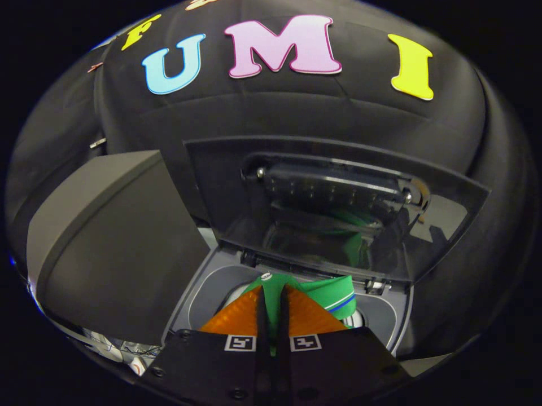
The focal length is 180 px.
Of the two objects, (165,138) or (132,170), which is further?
(165,138)

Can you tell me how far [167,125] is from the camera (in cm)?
64.1

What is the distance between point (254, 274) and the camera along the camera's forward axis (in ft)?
0.918

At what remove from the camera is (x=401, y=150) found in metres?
0.505

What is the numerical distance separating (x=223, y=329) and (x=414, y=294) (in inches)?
11.38

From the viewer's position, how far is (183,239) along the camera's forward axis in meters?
0.304

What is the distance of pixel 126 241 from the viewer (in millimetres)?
184

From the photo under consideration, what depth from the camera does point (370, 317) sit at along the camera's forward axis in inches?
8.90

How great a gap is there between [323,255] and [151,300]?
28.4 cm

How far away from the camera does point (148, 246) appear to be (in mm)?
223

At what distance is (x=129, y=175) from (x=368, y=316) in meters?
0.447

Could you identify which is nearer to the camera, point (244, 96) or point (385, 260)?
point (385, 260)

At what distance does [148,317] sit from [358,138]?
756mm

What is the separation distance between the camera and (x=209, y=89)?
0.508 metres

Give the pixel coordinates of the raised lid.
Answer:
(327, 208)

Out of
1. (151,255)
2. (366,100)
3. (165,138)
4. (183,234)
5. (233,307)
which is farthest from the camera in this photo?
(165,138)

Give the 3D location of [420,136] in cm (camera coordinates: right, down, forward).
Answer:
(51.1, -27.4, 43.6)

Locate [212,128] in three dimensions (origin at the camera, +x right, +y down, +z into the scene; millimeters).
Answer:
(-224, -328, 633)
